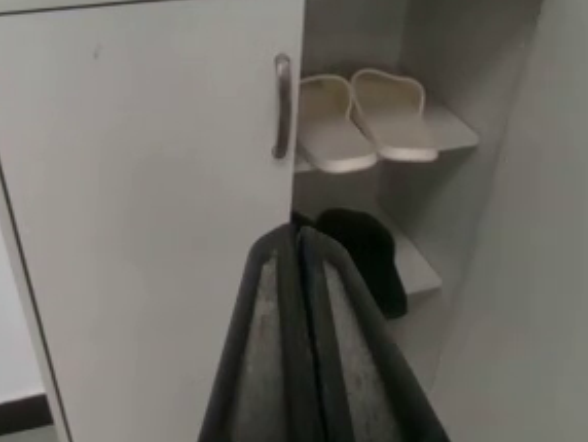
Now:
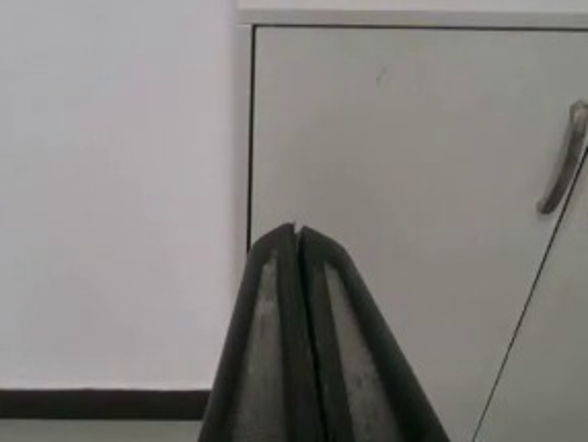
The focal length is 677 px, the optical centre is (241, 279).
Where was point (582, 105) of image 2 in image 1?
[283, 58]
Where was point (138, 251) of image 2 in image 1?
out of view
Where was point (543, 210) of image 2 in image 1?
[277, 155]
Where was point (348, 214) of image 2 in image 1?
[101, 187]
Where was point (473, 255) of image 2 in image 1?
[228, 207]
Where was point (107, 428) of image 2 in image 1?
out of view
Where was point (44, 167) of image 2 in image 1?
out of view
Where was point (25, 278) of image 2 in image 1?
out of view
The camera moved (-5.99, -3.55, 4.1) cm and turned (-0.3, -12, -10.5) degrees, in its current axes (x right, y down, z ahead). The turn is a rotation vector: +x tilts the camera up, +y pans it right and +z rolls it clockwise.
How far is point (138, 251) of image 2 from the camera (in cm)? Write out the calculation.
Same point in image 1: out of view, so can't triangulate
Estimated depth ~ 85.0 cm
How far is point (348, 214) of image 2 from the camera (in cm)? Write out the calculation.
Same point in image 1: (101, 187)
Lens distortion: small
With the camera's turn undone = (101, 187) rotated by (0.3, 12, 10.5) degrees = (263, 174)
Disparity in x = 263 - 348 = -85 px
Pixels from centre = 263 - 241 = 22 px
Depth = (focal length * move right - pixels from centre * move ahead) / disparity = (677 * (-5.99) - 22 * 4.1) / (-85) = (-4055.23 - 90.2) / (-85) = -4145.43 / (-85) = 48.8 cm
